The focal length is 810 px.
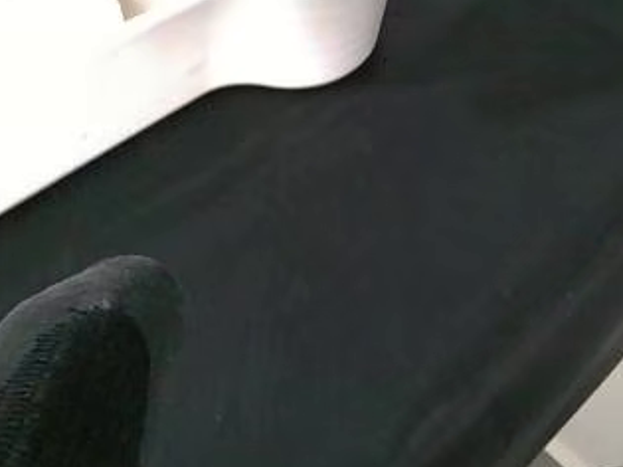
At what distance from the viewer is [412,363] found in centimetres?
23.7

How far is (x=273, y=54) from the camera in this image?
0.271 meters

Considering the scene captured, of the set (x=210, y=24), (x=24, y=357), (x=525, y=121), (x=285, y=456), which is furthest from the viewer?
(x=525, y=121)

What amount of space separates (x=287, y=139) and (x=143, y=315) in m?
0.191

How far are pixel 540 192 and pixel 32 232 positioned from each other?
0.166 m

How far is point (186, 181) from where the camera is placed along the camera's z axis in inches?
10.27

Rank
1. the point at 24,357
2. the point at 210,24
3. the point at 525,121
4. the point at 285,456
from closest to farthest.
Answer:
the point at 24,357, the point at 285,456, the point at 210,24, the point at 525,121

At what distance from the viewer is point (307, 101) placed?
28.5 centimetres

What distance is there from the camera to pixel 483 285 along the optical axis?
25.3cm

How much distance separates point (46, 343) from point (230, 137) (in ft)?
0.649

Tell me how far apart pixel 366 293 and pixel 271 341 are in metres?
0.033

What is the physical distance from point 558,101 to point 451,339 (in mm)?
117

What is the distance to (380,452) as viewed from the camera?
8.77 inches

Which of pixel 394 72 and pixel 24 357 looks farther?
pixel 394 72

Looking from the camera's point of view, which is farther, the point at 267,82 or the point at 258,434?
the point at 267,82

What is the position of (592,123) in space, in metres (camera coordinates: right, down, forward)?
(0.109, -0.042, 0.299)

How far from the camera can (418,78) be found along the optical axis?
29.9cm

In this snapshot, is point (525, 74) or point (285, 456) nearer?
point (285, 456)

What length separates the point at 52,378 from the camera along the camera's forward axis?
7.6 cm

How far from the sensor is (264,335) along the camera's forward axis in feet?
0.777

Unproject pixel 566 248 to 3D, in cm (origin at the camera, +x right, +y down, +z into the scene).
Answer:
(8.7, 0.5, 26.5)

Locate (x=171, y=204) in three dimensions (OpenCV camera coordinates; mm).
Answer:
(-43, -9, 256)
